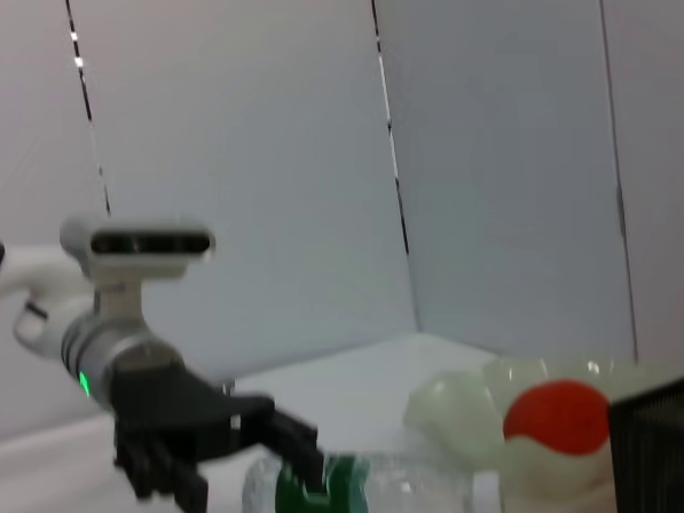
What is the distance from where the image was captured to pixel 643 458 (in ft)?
1.203

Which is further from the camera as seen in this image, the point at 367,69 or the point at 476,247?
the point at 367,69

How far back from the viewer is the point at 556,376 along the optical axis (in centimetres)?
64.7

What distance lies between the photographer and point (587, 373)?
63.4cm

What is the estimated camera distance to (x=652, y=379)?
57.5cm

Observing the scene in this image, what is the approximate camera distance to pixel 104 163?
0.887 metres

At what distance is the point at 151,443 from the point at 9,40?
0.646m

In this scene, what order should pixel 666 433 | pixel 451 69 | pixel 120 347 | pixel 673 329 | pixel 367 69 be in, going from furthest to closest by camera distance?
pixel 367 69 > pixel 451 69 > pixel 673 329 > pixel 120 347 > pixel 666 433

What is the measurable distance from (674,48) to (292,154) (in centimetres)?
51.9

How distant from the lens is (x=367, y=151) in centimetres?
100.0

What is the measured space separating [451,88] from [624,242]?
1.001 feet

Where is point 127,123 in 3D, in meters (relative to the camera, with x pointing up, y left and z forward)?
(0.170, 0.273, 0.892)

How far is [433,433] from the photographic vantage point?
1.745 ft

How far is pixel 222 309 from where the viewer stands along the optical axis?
0.953 metres

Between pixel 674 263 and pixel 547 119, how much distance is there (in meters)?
0.199

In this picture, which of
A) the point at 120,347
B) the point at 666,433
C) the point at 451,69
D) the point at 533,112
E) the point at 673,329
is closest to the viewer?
the point at 666,433

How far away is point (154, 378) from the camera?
1.473ft

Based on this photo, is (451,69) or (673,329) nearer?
(673,329)

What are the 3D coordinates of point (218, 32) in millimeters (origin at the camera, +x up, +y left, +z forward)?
(295, 163, 919)

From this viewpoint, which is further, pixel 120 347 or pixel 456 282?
pixel 456 282

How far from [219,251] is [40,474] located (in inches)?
14.01

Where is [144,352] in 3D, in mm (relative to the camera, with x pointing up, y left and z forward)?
(-64, 131, 464)

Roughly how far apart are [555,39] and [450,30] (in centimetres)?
17.6
